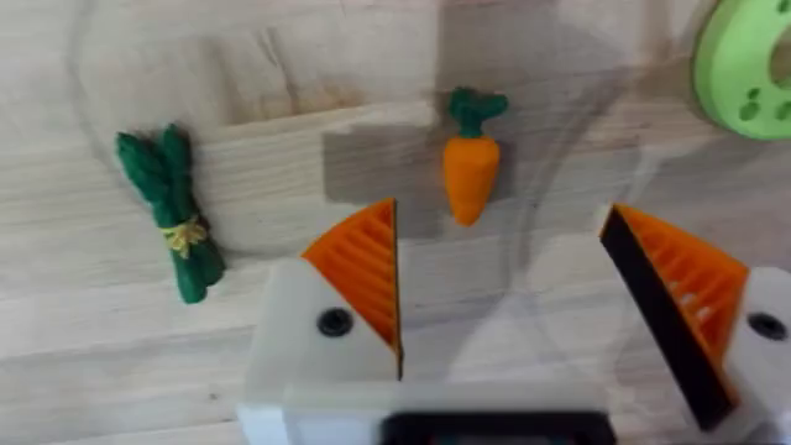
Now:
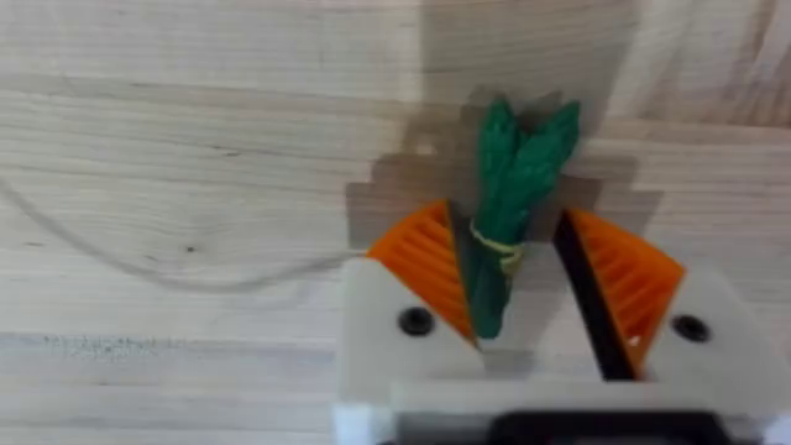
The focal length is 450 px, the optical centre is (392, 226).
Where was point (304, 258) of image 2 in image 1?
[46, 275]
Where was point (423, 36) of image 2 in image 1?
[48, 112]
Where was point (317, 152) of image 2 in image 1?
[19, 198]
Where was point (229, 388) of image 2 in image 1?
[41, 391]
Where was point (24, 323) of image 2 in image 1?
out of view
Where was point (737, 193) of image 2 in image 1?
[312, 167]
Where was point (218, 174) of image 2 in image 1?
out of view
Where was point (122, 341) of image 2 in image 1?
out of view
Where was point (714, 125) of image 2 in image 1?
[263, 125]
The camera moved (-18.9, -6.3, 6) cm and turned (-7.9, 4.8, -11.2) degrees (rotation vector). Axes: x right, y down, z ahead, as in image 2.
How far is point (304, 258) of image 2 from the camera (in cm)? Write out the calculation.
In image 1: (46, 275)
Lens distortion: small
Corrected for the turn = (46, 275) rotated by (7.9, -4.8, 11.2) degrees = (-17, 137)
Shift in x = -17 − 304 = -321 px
Pixels from centre = -17 − 392 = -409 px
Depth = (focal length × move right − pixels from centre × move ahead) ÷ shift = (450 × (-18.9) − (-409) × 6) ÷ (-321) = (-8505 − (-2454)) ÷ (-321) = -6051 ÷ (-321) = 18.9 cm
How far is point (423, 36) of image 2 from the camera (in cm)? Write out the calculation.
In image 1: (48, 112)
Lens distortion: small
Corrected for the turn = (48, 112) rotated by (7.9, -4.8, 11.2) degrees = (1, -47)
Shift in x = 1 − 423 = -422 px
Pixels from centre = 1 − 392 = -391 px
Depth = (focal length × move right − pixels from centre × move ahead) ÷ shift = (450 × (-18.9) − (-391) × 6) ÷ (-422) = (-8505 − (-2346)) ÷ (-422) = -6159 ÷ (-422) = 14.6 cm
